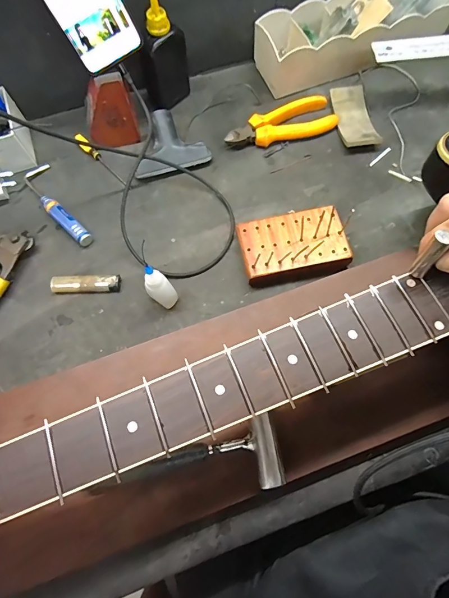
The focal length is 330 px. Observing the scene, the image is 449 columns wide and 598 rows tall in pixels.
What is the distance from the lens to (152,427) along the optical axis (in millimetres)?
216

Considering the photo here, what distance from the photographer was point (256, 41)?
0.479 metres

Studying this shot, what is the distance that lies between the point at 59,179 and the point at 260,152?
27.7cm

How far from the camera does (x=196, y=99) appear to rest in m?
0.506

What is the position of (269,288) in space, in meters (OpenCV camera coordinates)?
(0.054, -0.012, 0.395)

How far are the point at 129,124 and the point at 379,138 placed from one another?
1.090 feet

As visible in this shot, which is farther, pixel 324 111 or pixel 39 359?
pixel 324 111

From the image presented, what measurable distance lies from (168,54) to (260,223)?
0.864 ft

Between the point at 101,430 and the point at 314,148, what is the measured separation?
43.5 centimetres

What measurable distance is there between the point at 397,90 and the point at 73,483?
24.19 inches

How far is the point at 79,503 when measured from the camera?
0.991 ft

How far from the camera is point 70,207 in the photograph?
436 millimetres

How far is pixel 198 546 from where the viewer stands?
1.020 ft

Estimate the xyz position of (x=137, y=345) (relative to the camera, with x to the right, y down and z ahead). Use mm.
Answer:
(-95, 50, 363)

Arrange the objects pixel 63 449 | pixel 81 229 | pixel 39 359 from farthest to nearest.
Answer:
pixel 81 229, pixel 39 359, pixel 63 449

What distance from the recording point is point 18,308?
0.392 metres

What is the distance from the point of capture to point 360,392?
335mm

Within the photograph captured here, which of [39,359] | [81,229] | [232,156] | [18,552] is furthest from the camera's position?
[232,156]

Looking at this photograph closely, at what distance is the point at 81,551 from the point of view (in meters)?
0.299

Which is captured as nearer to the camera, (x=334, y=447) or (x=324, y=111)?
(x=334, y=447)

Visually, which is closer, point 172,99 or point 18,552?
point 18,552

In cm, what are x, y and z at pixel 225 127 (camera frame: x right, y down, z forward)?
(0.1, -24.8, 47.9)

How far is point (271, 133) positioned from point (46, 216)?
1.041 ft
